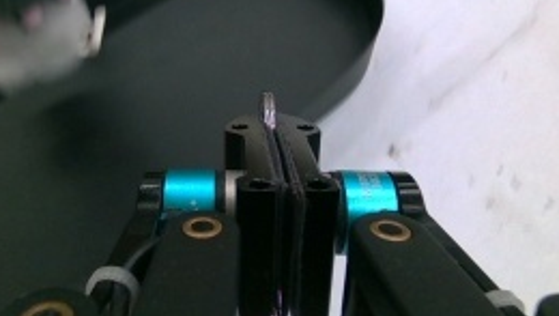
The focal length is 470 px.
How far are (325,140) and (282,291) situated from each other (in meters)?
0.17

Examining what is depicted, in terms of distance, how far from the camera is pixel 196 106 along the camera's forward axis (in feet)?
0.84

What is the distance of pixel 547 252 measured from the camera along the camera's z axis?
0.742 ft

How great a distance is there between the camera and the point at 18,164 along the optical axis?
22.9 centimetres

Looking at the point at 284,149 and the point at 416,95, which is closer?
the point at 284,149

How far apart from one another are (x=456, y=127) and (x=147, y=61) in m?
0.18

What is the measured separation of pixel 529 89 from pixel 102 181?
237mm

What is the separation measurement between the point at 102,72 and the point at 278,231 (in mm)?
218

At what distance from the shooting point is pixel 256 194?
8.1cm

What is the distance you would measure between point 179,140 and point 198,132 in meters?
0.01

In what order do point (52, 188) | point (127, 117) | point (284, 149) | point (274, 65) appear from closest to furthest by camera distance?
point (284, 149), point (52, 188), point (127, 117), point (274, 65)

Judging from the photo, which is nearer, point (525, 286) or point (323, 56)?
point (525, 286)

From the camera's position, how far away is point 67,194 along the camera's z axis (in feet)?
0.73

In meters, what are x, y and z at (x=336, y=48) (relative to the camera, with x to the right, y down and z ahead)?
(0.033, -0.065, 0.280)

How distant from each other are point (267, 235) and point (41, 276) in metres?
0.17

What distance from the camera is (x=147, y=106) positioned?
0.25m

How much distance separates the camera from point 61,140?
9.38 inches

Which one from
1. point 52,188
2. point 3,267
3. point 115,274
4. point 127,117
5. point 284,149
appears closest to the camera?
point 115,274

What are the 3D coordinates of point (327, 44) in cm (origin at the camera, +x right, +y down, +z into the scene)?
(2.8, -6.9, 28.2)

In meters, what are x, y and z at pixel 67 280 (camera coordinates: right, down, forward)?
(-0.095, 0.055, 0.203)

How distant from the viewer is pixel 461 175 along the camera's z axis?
0.24 metres

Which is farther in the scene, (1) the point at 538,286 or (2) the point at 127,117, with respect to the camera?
(2) the point at 127,117

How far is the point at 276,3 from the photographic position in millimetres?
298
